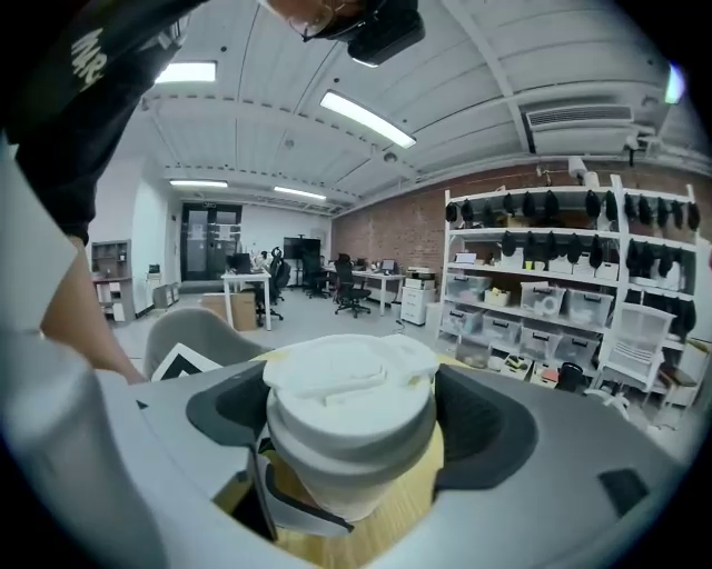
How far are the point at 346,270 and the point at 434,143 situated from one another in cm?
266.0

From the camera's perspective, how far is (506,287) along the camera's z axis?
1.74 meters

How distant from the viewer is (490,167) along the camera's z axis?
5.930ft

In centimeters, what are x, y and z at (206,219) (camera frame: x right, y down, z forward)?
(-441.2, -188.6, 391.0)

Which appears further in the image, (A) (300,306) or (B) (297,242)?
(B) (297,242)

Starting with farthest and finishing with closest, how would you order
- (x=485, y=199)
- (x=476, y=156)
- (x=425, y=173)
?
1. (x=425, y=173)
2. (x=476, y=156)
3. (x=485, y=199)

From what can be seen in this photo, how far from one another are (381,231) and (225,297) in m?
3.38

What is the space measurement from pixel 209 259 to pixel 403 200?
5559mm

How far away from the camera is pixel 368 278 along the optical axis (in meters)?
4.25

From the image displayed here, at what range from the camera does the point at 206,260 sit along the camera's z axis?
4.11m

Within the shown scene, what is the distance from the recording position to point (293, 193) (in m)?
4.17

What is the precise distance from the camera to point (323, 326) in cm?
253.5

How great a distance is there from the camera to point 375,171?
10.270 feet

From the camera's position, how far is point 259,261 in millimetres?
3763

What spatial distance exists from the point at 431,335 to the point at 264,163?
429.2 cm

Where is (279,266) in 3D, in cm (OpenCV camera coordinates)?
(-118.2, -26.0, 254.7)

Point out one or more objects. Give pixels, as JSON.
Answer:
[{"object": "lid", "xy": [350, 389]}]
